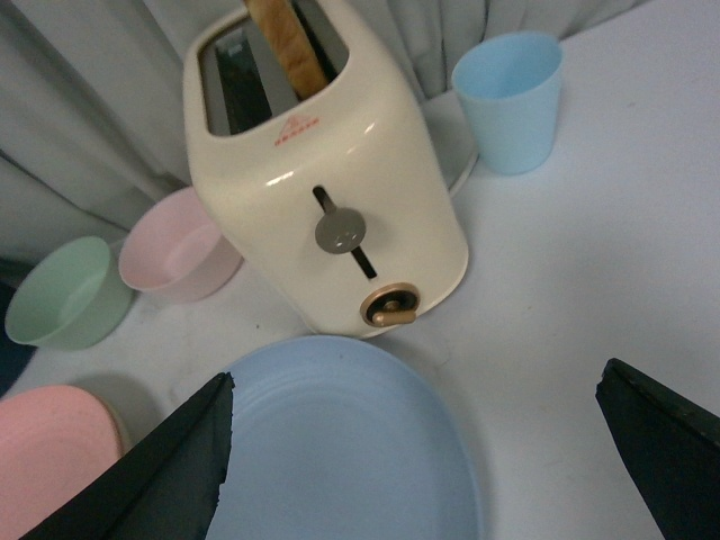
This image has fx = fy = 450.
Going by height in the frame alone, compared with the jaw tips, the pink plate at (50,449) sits lower.
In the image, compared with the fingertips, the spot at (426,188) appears higher.
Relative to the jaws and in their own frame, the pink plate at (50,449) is 26 cm left, 23 cm down and 17 cm forward.
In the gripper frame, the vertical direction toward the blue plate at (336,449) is down.
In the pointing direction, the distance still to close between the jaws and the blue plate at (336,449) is 11 cm.
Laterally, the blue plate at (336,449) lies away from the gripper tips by 2 cm left.
